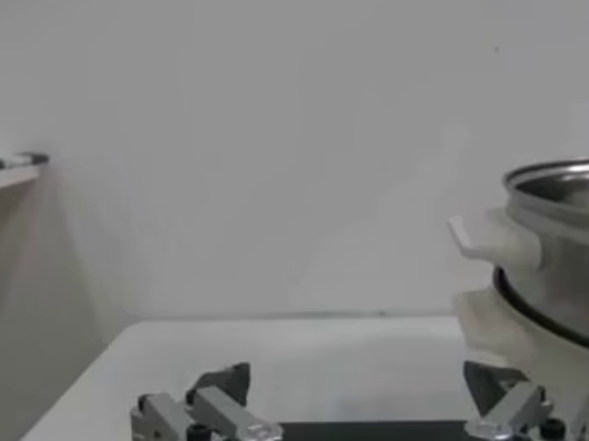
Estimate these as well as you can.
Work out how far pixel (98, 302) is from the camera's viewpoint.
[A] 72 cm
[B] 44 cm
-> [A]
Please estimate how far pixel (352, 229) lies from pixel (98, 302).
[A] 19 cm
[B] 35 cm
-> [B]
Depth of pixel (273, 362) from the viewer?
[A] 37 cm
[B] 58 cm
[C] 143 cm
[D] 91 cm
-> [B]
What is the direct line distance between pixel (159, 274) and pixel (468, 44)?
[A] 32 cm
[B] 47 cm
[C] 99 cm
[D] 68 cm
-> [B]
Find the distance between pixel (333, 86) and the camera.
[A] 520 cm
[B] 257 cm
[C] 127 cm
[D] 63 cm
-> [D]
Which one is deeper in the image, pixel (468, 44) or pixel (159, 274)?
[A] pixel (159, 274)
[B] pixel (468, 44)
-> [A]
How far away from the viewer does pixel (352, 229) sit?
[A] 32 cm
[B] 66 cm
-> [B]
